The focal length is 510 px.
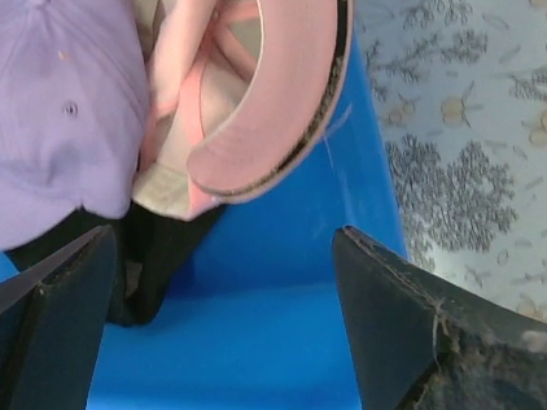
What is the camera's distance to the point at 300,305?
304mm

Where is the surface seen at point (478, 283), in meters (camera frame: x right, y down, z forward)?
(0.110, 0.042, 0.288)

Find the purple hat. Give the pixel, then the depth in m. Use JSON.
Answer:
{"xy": [34, 103], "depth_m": 0.262}

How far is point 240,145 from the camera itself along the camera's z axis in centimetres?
16.6

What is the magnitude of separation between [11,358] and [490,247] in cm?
25.8

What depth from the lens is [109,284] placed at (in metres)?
0.141

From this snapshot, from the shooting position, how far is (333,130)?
0.181 metres

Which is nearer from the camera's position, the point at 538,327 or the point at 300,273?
the point at 538,327

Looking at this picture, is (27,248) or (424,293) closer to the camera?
(424,293)

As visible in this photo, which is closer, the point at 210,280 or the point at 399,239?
the point at 399,239

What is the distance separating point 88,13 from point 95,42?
17mm

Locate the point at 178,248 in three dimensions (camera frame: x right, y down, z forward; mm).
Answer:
(-61, 27, 319)

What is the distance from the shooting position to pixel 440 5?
27.4 centimetres

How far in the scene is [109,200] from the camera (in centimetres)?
31.5

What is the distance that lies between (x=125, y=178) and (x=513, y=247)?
0.221 metres

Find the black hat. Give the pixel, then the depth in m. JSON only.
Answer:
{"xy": [157, 258], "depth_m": 0.322}

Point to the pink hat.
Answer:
[261, 25]

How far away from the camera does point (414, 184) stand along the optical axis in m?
0.294

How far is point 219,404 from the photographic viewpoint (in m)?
0.223

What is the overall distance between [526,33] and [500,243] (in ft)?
0.356
